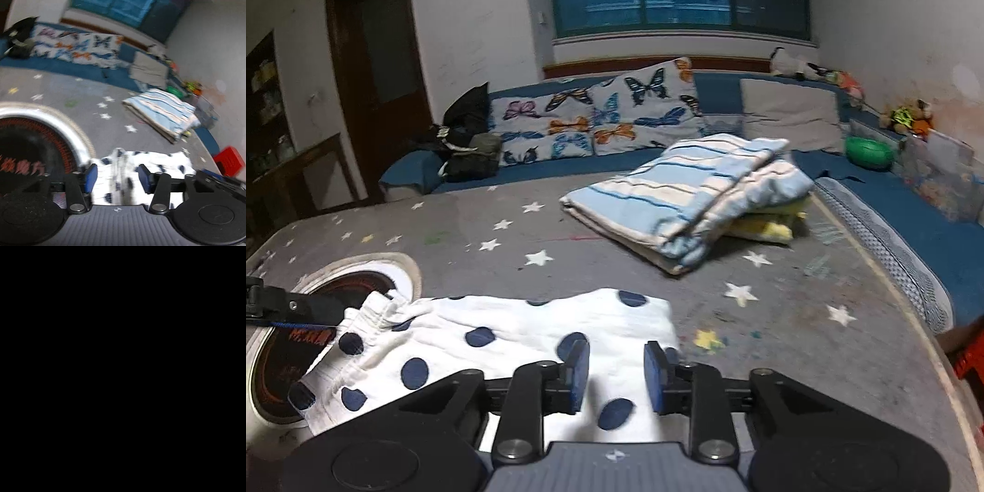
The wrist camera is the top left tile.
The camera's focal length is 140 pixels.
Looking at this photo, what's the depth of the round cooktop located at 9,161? ~16 cm
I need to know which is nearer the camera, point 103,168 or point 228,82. Point 103,168
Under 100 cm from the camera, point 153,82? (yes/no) No
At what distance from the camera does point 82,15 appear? ~173 cm
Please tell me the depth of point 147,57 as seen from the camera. ~190 cm
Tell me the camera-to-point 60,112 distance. ~29 cm
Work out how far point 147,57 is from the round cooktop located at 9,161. ~208 cm
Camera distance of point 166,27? ~240 cm
